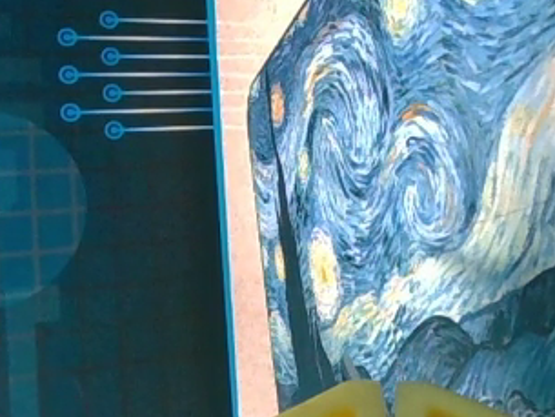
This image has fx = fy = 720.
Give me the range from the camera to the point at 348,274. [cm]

Depth: 15.8 centimeters.

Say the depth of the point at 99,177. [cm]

The camera is 71.8 centimeters from the point at 99,177.

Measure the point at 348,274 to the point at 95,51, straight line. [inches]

approx 24.2 inches

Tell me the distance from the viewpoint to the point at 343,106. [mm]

It's 153 millimeters away.

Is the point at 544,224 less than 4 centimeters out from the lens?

no

